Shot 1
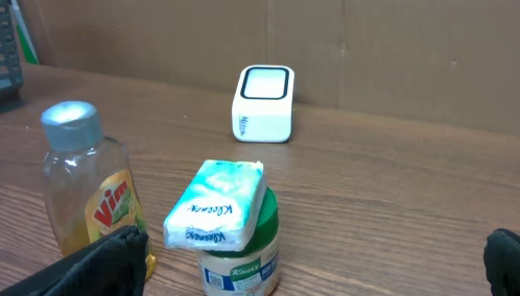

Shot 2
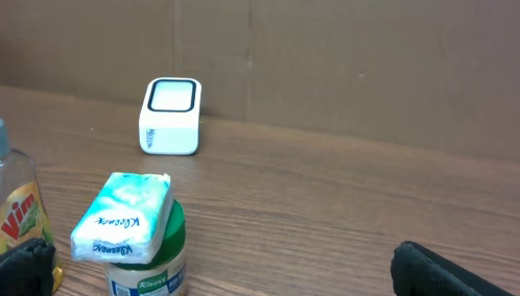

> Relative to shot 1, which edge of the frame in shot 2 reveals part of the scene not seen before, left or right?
right
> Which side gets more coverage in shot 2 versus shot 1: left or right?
right
